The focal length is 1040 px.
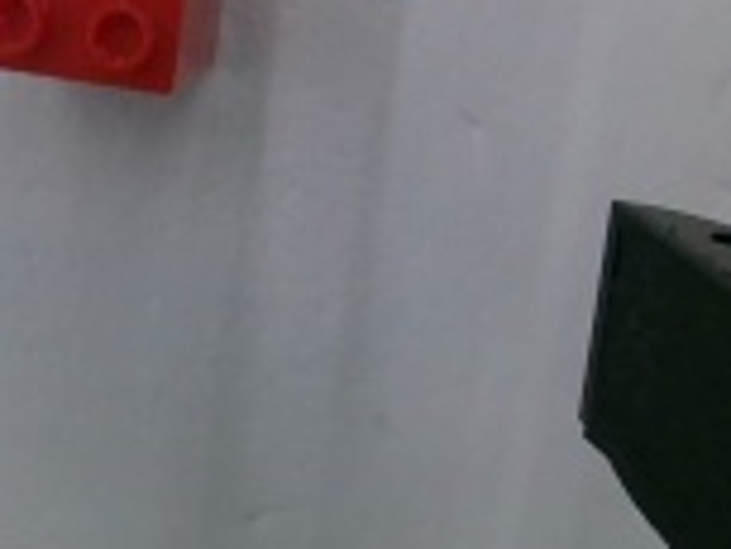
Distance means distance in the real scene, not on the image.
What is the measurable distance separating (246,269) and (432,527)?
0.059 metres

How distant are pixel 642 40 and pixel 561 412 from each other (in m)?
0.065

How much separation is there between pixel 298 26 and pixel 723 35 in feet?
0.219

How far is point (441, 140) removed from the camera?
182 millimetres

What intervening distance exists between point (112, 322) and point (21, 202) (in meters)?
0.028

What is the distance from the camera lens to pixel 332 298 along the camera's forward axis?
190mm

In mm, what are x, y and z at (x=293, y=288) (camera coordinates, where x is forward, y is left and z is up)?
(189, 13, -3)

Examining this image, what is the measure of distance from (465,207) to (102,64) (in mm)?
73

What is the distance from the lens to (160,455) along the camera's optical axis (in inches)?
7.82

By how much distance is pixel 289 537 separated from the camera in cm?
20.3

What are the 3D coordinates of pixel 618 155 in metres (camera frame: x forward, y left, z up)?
(0.183, -0.040, 0.020)

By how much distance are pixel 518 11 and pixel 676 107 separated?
30 millimetres

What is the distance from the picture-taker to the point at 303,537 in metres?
0.203

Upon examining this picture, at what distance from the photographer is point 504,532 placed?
0.201 meters

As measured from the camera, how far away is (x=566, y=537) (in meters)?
0.201

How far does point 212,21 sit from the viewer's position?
165 mm

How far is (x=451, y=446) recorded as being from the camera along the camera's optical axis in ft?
0.648

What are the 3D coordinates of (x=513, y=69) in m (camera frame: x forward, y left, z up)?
(0.179, -0.023, 0.034)
